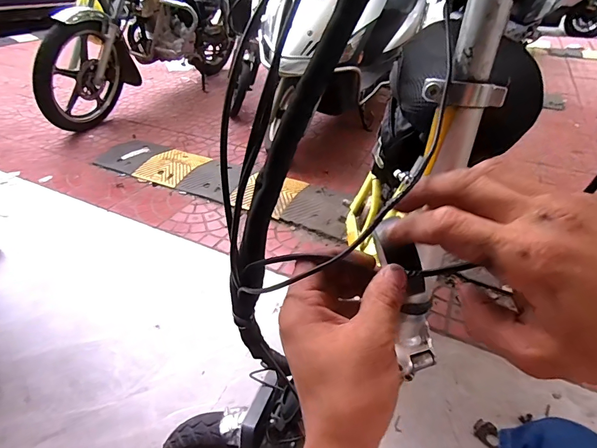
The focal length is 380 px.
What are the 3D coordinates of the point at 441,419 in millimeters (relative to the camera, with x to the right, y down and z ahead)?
(315, 436, 871)

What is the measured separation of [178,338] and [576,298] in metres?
0.973

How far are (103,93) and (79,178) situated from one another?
0.703 meters

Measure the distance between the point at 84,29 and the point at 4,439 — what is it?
5.818 ft

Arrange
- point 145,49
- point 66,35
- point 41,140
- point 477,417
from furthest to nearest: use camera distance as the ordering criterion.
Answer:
point 145,49 → point 41,140 → point 66,35 → point 477,417

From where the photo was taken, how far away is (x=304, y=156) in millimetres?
1843

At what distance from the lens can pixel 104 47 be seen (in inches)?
73.69

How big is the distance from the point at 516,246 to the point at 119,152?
1898 millimetres

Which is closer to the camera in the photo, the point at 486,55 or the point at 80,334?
the point at 486,55

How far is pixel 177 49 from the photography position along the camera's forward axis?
230.0 cm

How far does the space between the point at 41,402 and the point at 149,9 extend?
6.449 ft

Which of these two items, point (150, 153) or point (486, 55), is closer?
point (486, 55)

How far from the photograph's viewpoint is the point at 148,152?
70.38 inches

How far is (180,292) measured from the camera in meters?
1.138

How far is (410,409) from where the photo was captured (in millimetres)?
884

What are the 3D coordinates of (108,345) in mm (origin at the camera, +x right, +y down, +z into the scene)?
(-517, 331, 1000)

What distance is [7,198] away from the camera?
4.737ft

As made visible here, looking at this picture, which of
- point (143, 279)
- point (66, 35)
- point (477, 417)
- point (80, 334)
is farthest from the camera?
point (66, 35)

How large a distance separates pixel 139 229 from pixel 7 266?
45.4 cm

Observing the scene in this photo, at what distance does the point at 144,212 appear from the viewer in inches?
56.56

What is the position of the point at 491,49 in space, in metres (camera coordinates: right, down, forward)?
(0.139, -0.126, 0.286)

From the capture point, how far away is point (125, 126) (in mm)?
2120

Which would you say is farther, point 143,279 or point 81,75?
point 81,75
